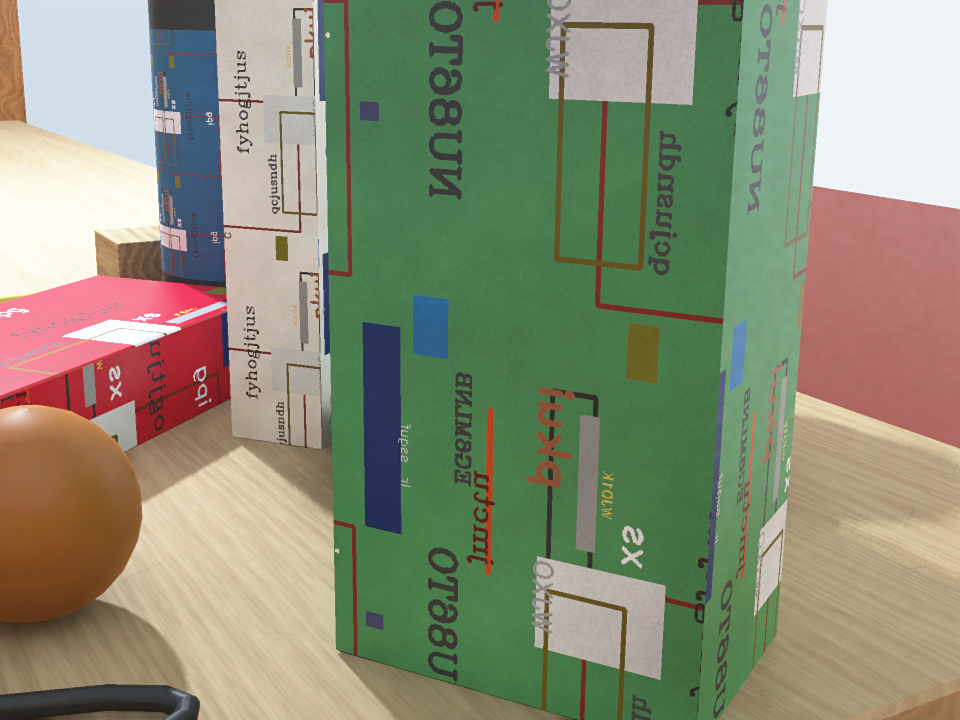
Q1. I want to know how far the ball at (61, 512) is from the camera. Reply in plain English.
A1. 31.0cm.

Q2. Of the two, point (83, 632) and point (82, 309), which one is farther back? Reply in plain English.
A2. I think point (82, 309).

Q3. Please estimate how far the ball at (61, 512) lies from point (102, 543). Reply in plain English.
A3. Somewhere around 1.4cm.

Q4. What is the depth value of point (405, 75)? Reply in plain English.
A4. About 27.3cm.

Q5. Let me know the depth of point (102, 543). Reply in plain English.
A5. 31.8cm or so.

